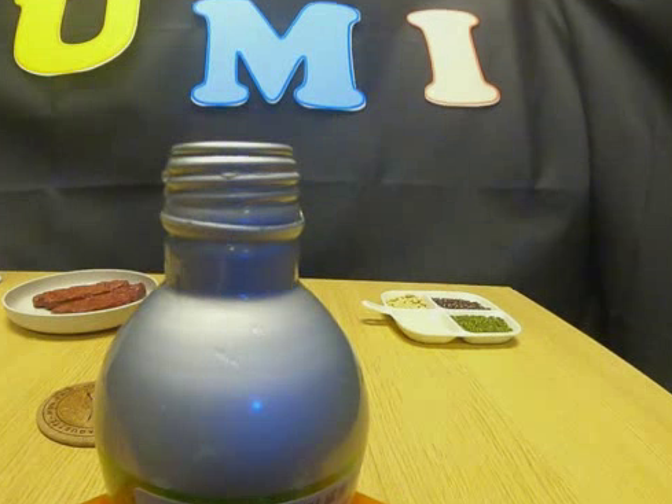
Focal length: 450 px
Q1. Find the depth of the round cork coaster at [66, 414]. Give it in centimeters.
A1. That's 24.3 centimeters.

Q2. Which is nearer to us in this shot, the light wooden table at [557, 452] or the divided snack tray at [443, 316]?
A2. the light wooden table

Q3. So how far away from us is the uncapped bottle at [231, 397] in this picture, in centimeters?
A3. Estimated at 7.0 centimeters.

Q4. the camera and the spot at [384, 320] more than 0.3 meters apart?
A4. Yes.

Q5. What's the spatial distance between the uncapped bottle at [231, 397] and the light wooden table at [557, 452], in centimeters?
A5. Roughly 27.9 centimeters.

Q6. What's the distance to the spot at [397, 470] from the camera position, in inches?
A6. The camera is 9.1 inches from the spot at [397, 470].

